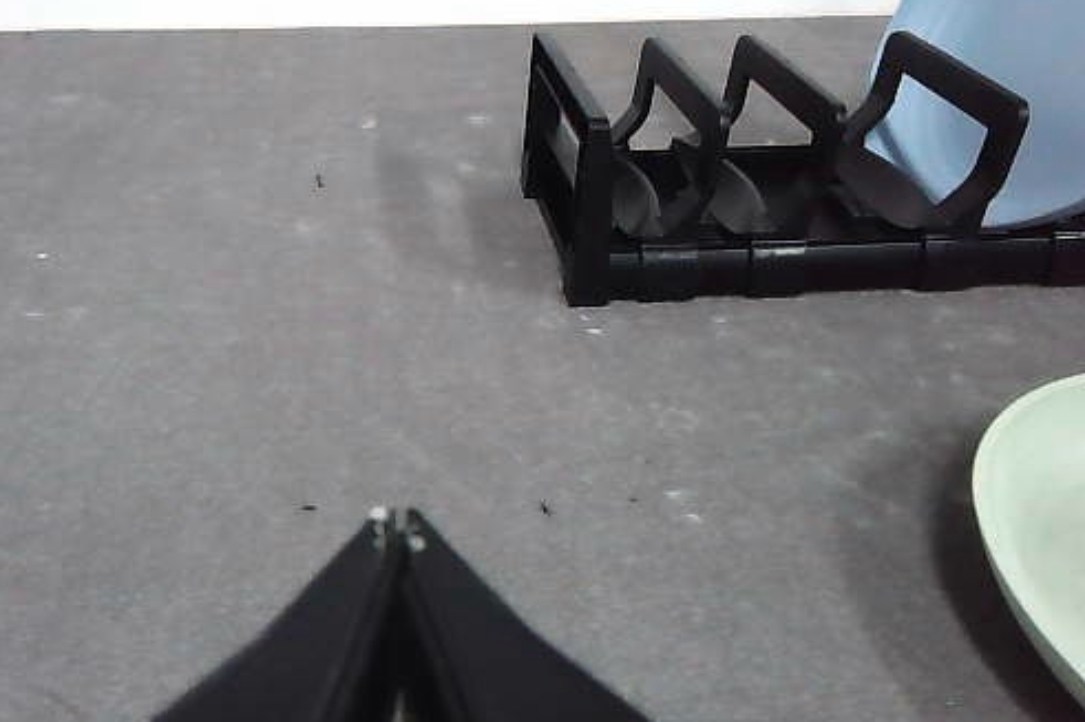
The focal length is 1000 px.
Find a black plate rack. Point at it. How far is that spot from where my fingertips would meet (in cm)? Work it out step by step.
Where the fingertips would meet: at (396, 544), depth ≈ 13.3 cm
Black plate rack: at (697, 217), depth ≈ 41.2 cm
Ahead = object depth - fingertip depth = 41.2 - 13.3 = 27.9 cm
Right of the fingertips ≈ 12.3 cm
Down from the fingertips ≈ -7.8 cm
Distance = sqrt(ahead^2 + right^2 + down^2) = sqrt(27.9^2 + 12.3^2 + (-7.8)^2) = 31.5 cm
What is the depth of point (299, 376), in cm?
36.5
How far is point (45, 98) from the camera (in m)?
0.614
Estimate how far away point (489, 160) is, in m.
0.533
